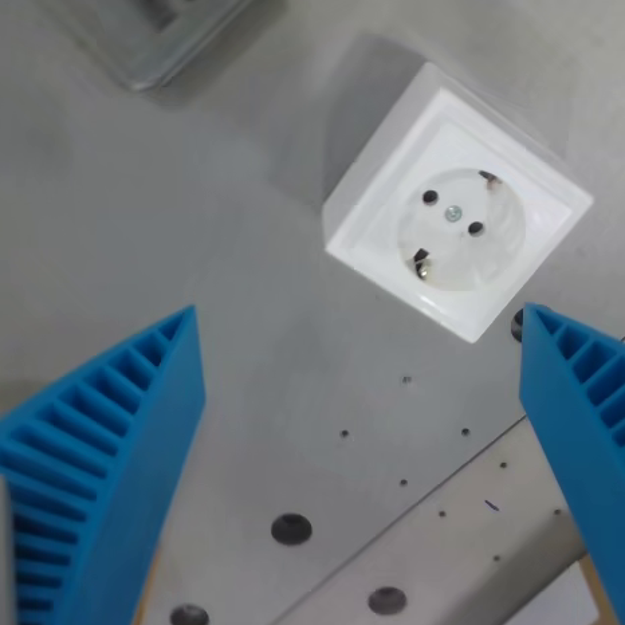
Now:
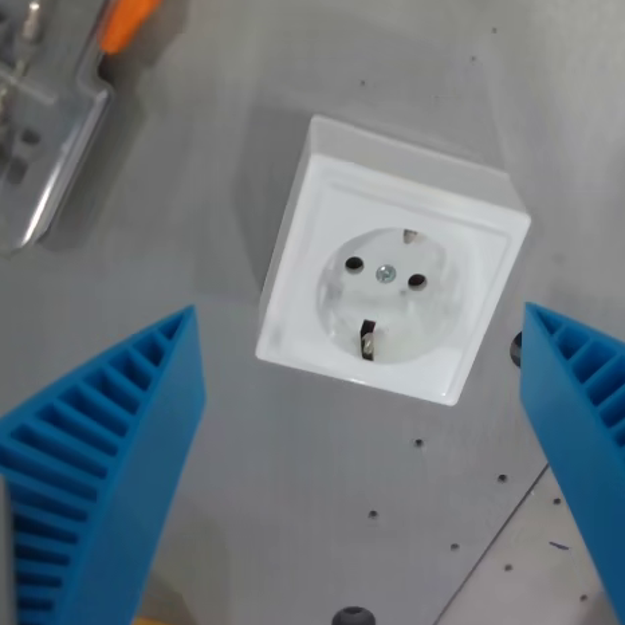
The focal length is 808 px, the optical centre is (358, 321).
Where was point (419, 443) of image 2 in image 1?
[407, 380]
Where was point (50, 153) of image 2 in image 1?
[201, 13]
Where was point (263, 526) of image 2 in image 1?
[245, 417]
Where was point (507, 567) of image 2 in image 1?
[441, 514]
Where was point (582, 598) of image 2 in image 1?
[495, 558]
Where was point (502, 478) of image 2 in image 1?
[465, 431]
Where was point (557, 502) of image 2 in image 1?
[503, 466]
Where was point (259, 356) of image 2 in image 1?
[328, 249]
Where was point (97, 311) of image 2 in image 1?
[172, 174]
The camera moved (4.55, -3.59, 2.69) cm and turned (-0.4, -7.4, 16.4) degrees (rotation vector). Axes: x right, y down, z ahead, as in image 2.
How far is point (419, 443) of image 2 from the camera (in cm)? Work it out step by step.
Match in image 1: (407, 380)
Lens distortion: small
Corrected for the turn = (407, 380) rotated by (0.4, 7.4, -16.4) degrees = (526, 344)
Shift in x = 526 − 419 = 107 px
Pixels from centre = 526 − 358 = 168 px
Depth = (focal length × move right − pixels from centre × move ahead) ÷ shift = (808 × 4.55 − 168 × 2.69) ÷ 107 = (3676.4 − 451.92) ÷ 107 = 3224.48 ÷ 107 = 30.1 cm
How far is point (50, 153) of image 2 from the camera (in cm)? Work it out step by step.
Match in image 1: (201, 13)
Lens distortion: small
Corrected for the turn = (201, 13) rotated by (0.4, 7.4, -16.4) degrees = (226, 55)
Shift in x = 226 − 50 = 176 px
Pixels from centre = 226 − 358 = -132 px
Depth = (focal length × move right − pixels from centre × move ahead) ÷ shift = (808 × 4.55 − (-132) × 2.69) ÷ 176 = (3676.4 − (-355.08)) ÷ 176 = 4031.48 ÷ 176 = 22.9 cm
